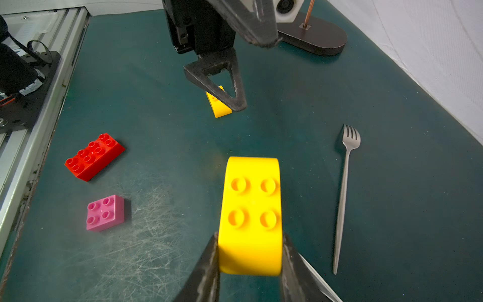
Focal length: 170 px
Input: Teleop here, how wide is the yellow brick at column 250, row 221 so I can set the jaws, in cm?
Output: 3.2
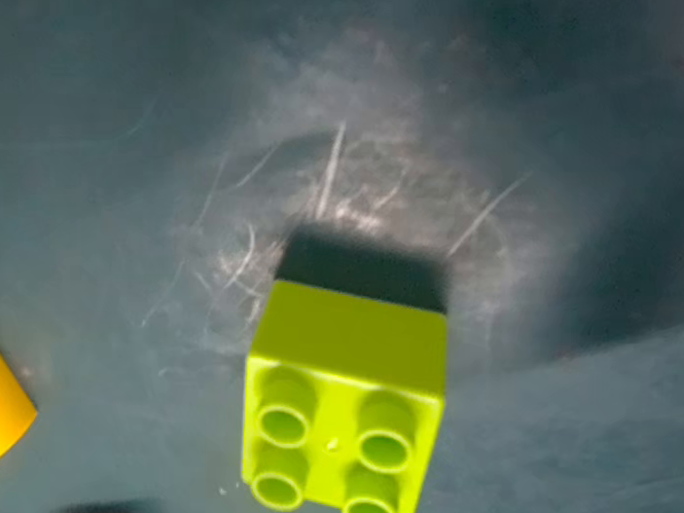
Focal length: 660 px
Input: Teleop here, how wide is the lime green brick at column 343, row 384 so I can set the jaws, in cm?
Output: 3.1
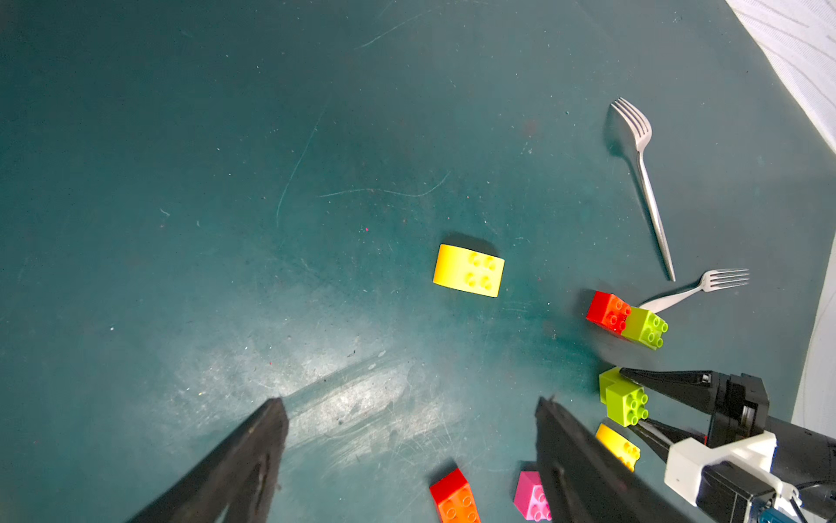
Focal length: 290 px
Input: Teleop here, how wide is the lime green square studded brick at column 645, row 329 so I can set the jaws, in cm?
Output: 3.8
